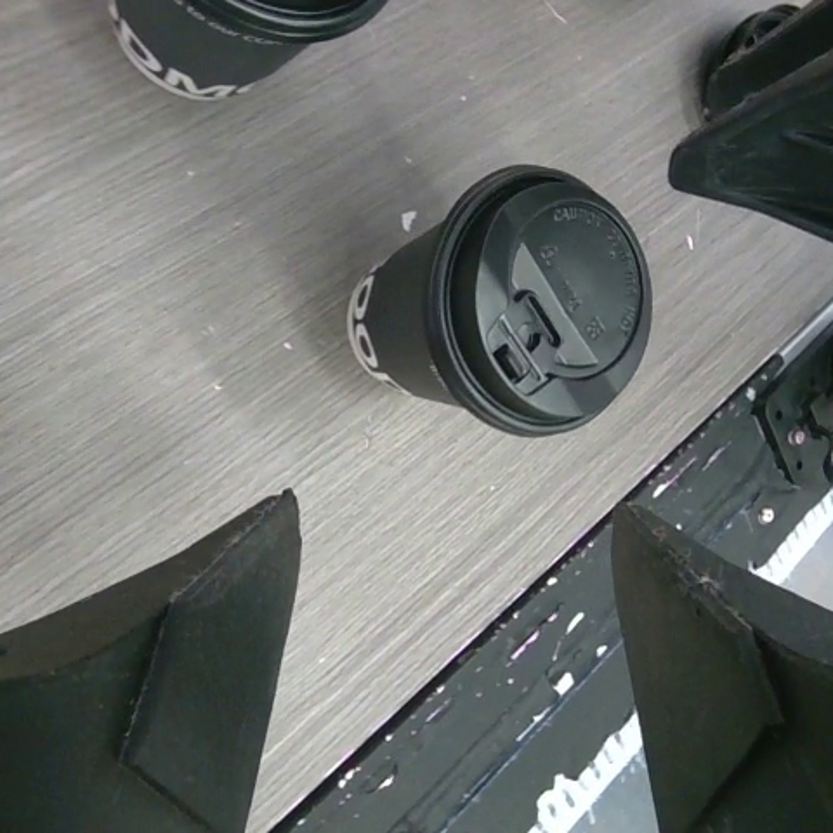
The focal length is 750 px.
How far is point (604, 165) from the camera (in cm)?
40.6
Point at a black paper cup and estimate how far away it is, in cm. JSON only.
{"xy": [202, 44], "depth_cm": 23.3}
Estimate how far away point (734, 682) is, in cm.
8.2
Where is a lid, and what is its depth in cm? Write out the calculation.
Position in the image: (549, 278)
Edges: (496, 193), (604, 408)
Apparent span = sqrt((604 - 496)^2 + (408 - 193)^2) = 241 px
Physical span: about 8.0 cm
Depth = focal length * physical span / apparent span = 750 * 8.0 / 241 = 24.9 cm
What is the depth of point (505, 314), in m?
0.239
